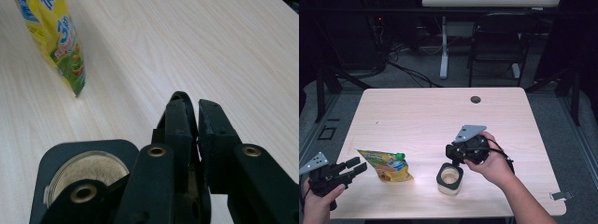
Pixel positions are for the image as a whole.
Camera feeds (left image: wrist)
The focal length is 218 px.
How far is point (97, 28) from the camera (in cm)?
34.1
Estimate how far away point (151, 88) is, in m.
0.30
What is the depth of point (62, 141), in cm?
24.6
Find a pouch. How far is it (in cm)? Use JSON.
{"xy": [55, 39], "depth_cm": 20.5}
